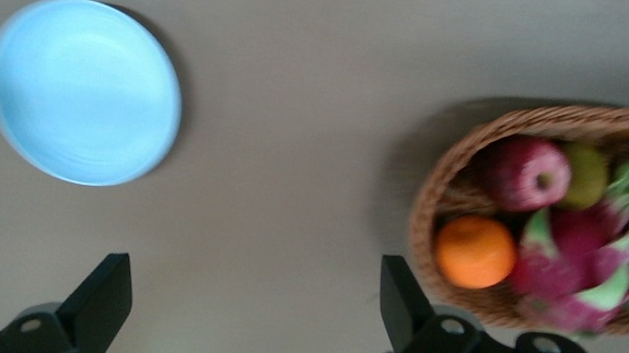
Question: Straight-line distance, gripper fingertips to the apple at [523, 169]? (in centimetres)
Answer: 30.8

Question: For a student exercise: find the displacement, in the gripper frame, from the fingertips to the light blue plate at [83, 84]. (in centimetres) Use signs: + is right and up and forward.
Answer: -20.3, +7.4, +29.5

Question: If the hand keeps moving straight where it points, how far until the fingertips are level with the orange at [474, 246]? (in centimetres)
Answer: 24.3

Question: Lateral offset direction of the orange at [474, 246] relative to the TCP: left or right?
Answer: right

